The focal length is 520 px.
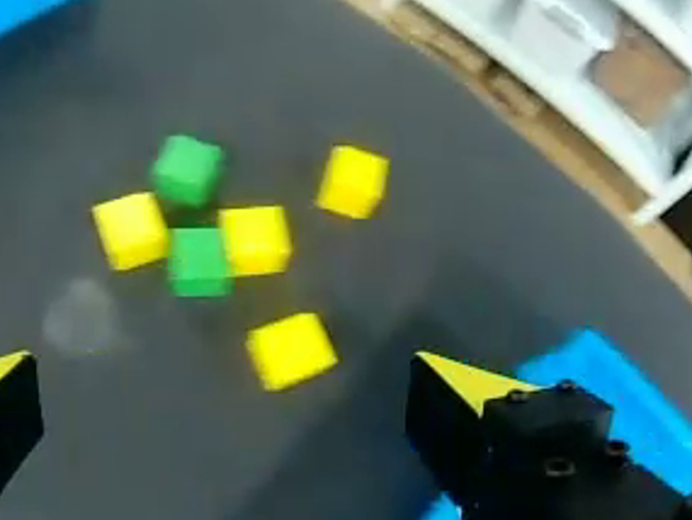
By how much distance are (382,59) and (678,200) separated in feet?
4.88

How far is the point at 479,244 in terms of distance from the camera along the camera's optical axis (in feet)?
1.18

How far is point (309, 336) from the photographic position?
0.27 meters

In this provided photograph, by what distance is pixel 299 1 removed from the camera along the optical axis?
0.42 metres

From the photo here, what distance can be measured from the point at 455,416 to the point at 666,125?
1837 mm

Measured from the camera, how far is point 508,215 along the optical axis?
37.7 cm

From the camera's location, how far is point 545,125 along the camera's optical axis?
60.30 inches

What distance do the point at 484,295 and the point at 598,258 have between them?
0.12 meters

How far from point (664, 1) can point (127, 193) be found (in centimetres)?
144.6

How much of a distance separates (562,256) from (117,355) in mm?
319

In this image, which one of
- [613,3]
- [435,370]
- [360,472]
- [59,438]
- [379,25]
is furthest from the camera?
[613,3]

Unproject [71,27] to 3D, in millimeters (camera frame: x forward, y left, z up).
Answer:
(336, 215, 183)

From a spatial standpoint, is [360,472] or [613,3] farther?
[613,3]

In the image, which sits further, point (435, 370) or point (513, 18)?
point (513, 18)

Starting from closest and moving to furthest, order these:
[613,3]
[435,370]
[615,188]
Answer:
[435,370]
[613,3]
[615,188]

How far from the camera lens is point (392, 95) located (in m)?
0.40

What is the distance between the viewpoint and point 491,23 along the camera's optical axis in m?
1.42

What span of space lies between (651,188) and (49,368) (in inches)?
64.44

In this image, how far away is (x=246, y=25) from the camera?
0.39 meters

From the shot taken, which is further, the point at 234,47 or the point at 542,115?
the point at 542,115

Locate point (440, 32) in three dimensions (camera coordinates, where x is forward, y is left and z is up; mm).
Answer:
(1527, -329, 713)

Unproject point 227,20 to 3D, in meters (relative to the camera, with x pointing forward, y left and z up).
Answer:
(0.381, 0.094, 0.196)

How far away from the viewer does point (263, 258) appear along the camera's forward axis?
0.930 feet
